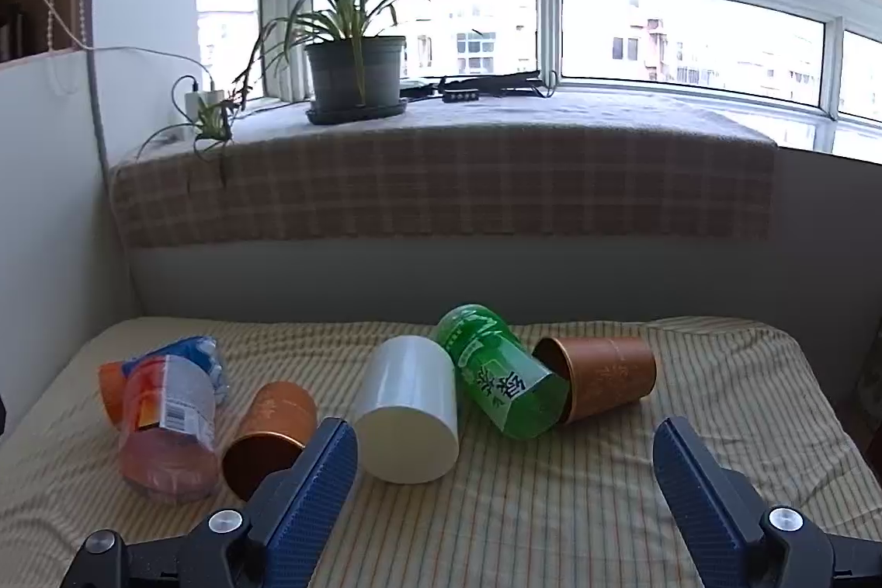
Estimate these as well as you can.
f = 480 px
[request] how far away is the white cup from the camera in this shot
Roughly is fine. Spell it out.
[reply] Twenty-eight centimetres
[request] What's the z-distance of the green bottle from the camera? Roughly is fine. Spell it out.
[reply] Thirty-two centimetres
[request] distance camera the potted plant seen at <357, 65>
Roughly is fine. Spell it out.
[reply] Fifty-five centimetres
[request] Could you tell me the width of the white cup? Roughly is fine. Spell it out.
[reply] Seven centimetres
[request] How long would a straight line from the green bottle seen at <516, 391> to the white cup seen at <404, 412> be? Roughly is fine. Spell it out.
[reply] Eight centimetres
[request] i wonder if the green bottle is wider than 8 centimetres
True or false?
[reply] False
